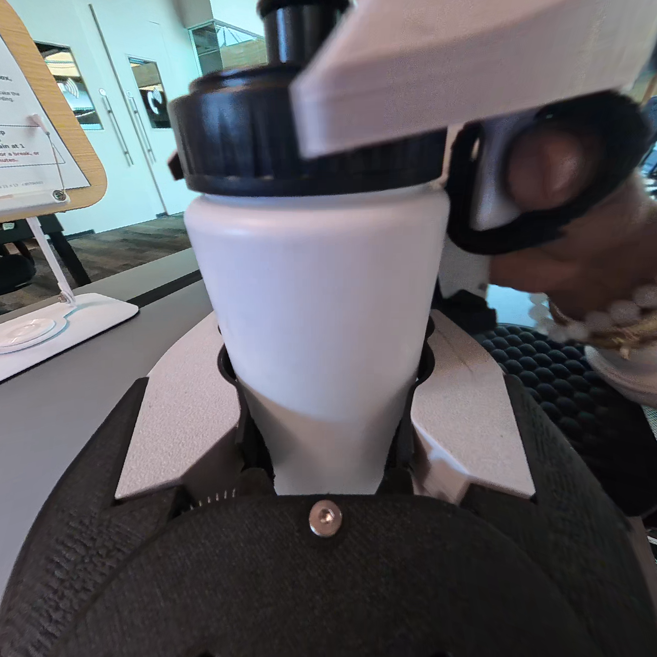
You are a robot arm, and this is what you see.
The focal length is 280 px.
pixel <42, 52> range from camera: 10.0 feet.
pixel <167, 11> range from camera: 13.0 feet.
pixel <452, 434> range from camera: 0.2 feet.
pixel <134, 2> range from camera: 11.9 feet.
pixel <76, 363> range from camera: 1.0 feet.
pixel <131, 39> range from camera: 12.1 feet.
